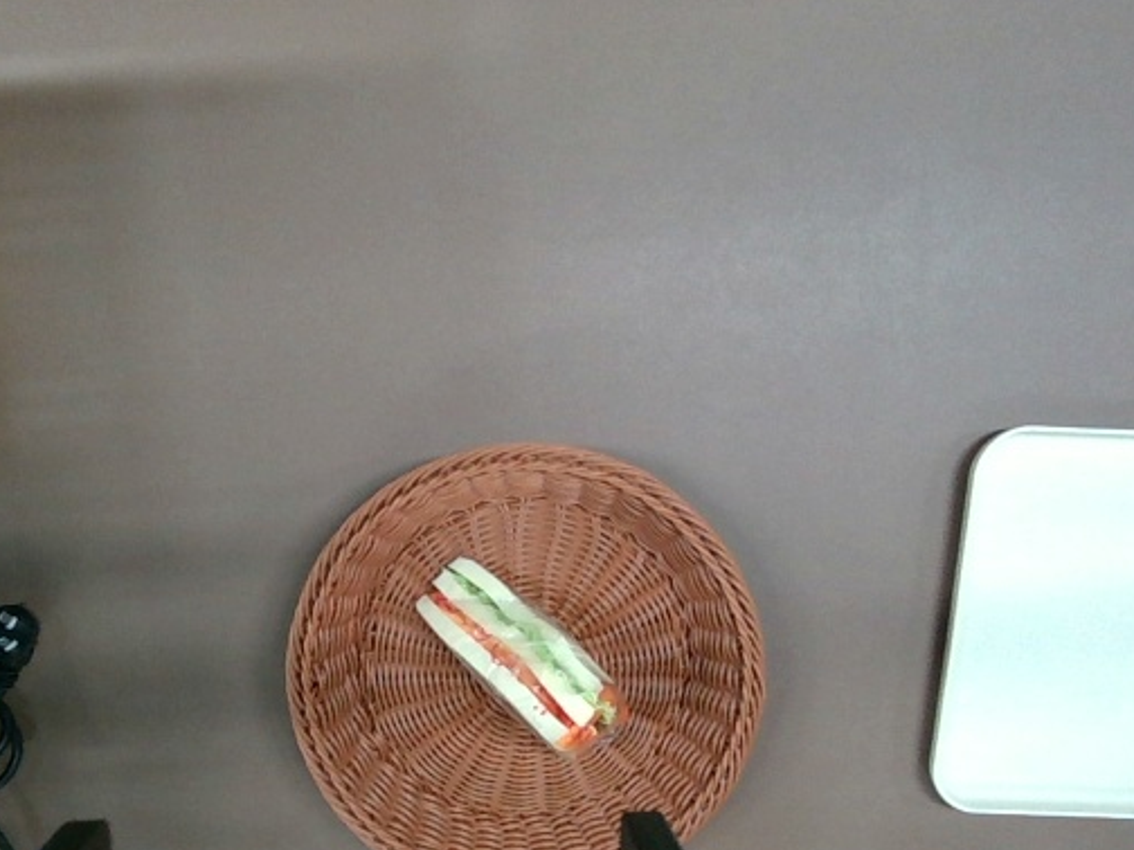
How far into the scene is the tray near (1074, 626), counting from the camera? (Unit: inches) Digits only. 22.8
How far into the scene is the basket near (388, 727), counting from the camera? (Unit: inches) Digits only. 23.1
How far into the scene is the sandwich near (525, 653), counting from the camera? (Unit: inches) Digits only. 19.2
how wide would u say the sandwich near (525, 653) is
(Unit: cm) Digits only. 5.1
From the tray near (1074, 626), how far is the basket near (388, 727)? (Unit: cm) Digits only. 46.4
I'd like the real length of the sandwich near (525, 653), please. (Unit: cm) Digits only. 14.1
